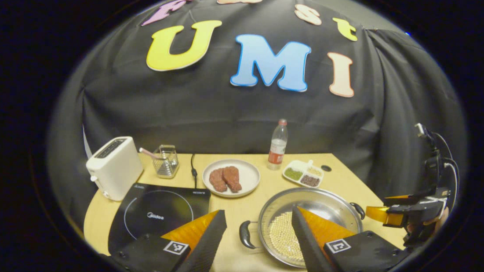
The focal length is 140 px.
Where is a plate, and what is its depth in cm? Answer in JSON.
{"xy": [249, 173], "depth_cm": 54.9}
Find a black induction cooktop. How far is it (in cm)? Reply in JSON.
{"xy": [159, 208], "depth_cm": 28.2}
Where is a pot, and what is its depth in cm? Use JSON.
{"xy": [319, 201], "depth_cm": 37.3}
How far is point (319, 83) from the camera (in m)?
0.556
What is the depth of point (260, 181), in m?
0.519
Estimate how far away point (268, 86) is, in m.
0.537
